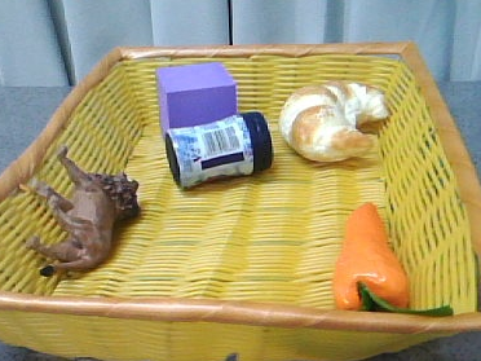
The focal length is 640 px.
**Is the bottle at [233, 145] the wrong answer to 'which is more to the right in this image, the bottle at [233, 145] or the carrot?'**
Yes.

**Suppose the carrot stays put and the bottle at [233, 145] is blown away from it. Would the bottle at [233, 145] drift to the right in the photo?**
No.

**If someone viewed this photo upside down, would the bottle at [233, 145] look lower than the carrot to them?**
Yes.

